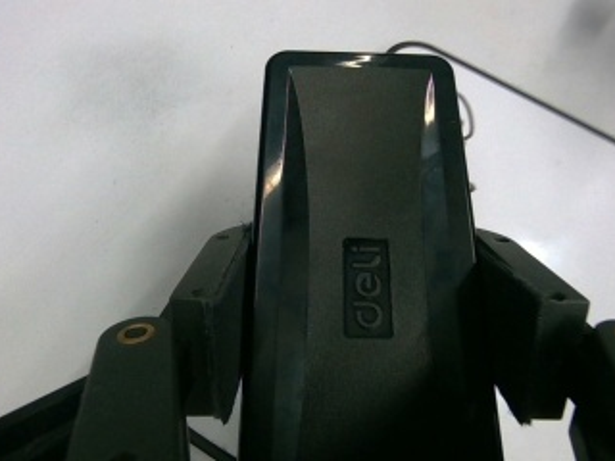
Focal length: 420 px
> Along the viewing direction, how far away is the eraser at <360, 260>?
80 mm.
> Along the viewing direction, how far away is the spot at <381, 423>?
70 mm.
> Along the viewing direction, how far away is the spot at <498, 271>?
75 mm.
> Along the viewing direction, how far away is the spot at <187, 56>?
199 mm.
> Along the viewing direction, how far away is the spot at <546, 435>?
138 mm.
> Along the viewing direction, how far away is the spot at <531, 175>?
184 mm.
